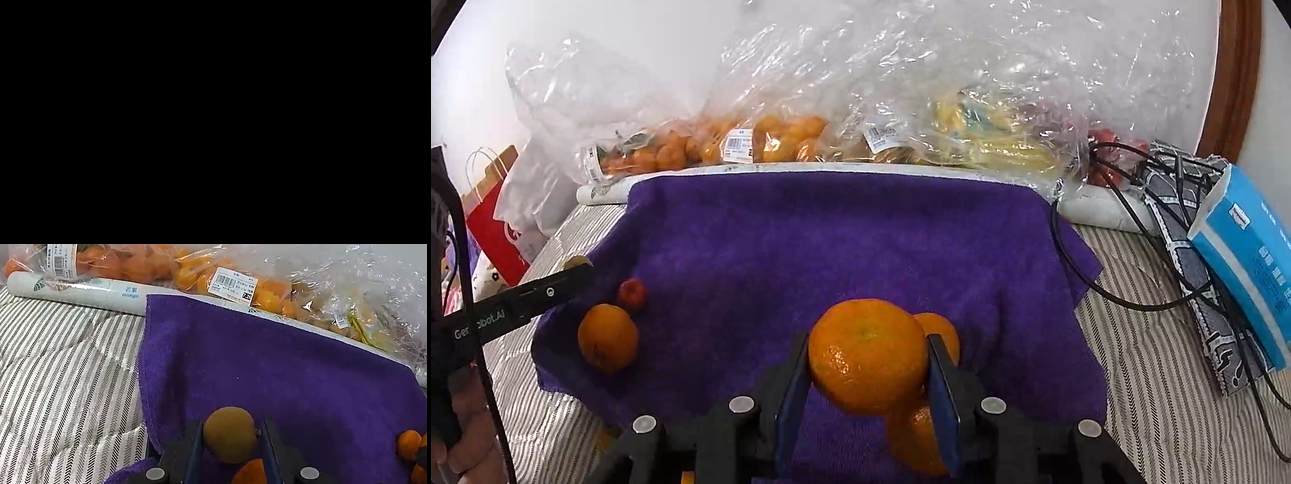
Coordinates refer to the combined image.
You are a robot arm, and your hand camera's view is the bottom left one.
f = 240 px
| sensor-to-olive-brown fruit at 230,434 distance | 107 millimeters. |
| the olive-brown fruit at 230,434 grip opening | 26 millimeters. |
